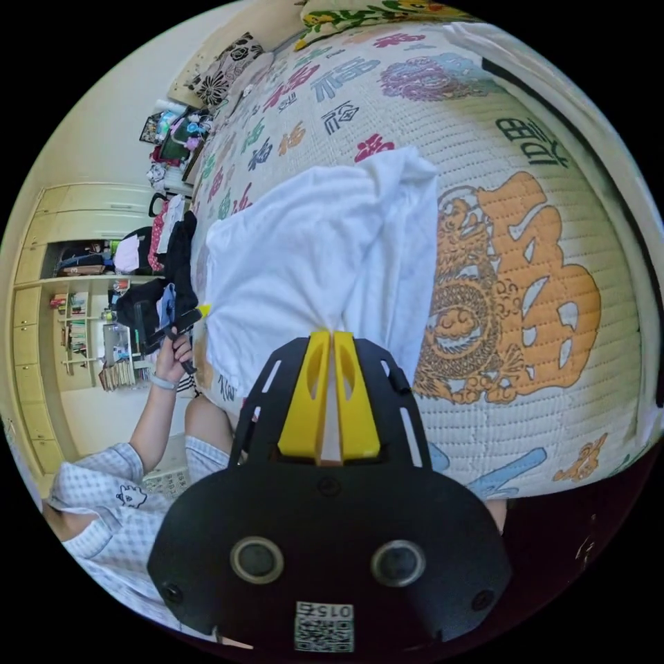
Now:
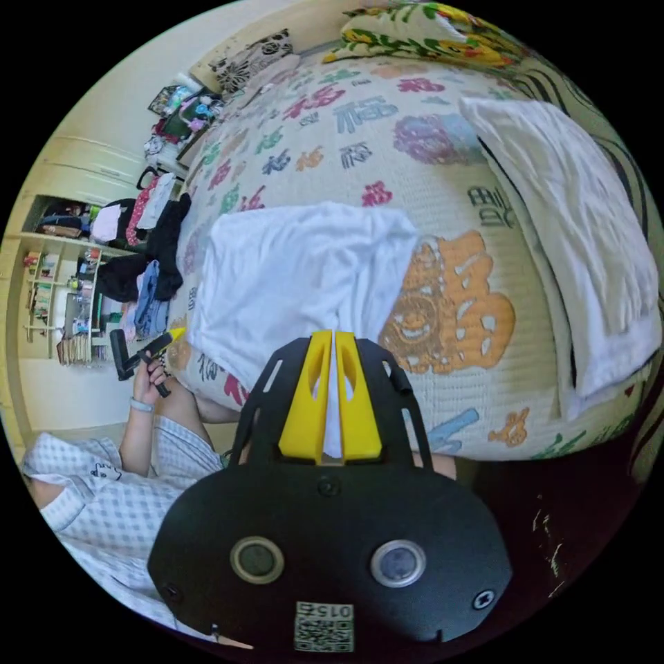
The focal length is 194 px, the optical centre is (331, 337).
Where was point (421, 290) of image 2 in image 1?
[462, 271]
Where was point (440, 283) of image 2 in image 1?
[490, 258]
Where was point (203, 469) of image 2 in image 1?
hidden
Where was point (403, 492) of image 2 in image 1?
on the gripper
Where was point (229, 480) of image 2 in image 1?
on the gripper
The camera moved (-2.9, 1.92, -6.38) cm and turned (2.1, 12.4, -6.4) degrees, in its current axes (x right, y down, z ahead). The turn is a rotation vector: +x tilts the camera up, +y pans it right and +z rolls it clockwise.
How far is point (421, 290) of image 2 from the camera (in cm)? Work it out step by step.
Same point in image 1: (462, 271)
Lens distortion: too large to triangulate
Estimated depth ≈ 18.3 cm
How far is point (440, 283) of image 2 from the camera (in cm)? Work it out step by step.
Same point in image 1: (490, 258)
Lens distortion: too large to triangulate
Estimated depth ≈ 17.4 cm
